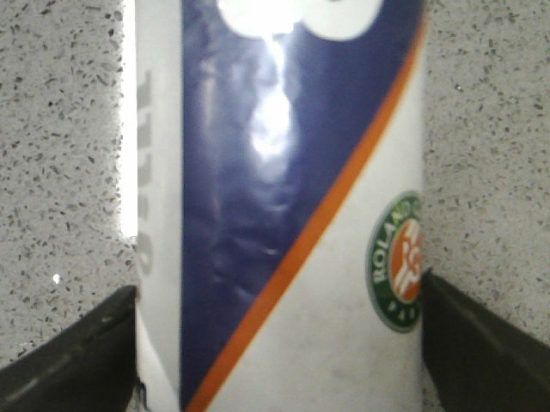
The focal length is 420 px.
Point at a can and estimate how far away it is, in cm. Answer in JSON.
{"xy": [279, 106], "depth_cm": 7.5}
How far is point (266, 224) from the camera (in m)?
0.075
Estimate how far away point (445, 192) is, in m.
0.149
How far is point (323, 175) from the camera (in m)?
0.076
